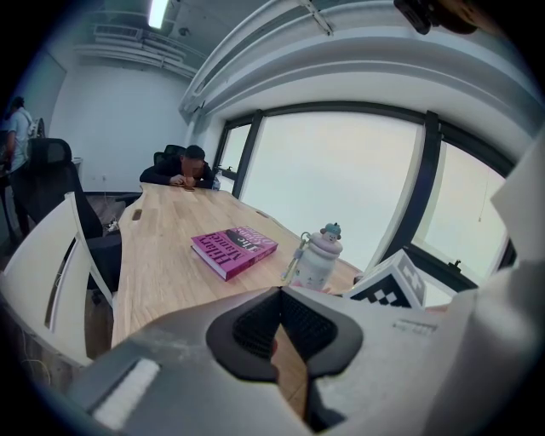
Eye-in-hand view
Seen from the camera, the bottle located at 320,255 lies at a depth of 0.221 m.
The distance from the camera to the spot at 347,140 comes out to 0.797 m.
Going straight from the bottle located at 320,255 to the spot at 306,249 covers 0.030 m.
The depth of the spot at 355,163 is 0.784 m.
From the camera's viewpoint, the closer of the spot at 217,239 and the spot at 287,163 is the spot at 217,239.
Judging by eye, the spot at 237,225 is 0.574 m from the camera.
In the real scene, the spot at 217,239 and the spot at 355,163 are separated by 0.975 m, point to point.
